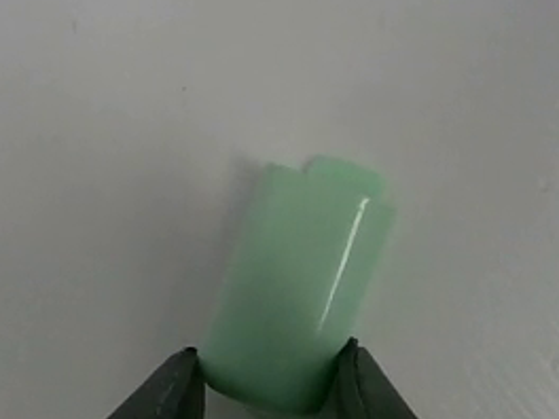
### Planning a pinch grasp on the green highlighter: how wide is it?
2.3 centimetres

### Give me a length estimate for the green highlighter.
4.5 centimetres

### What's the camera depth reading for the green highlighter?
14.1 centimetres

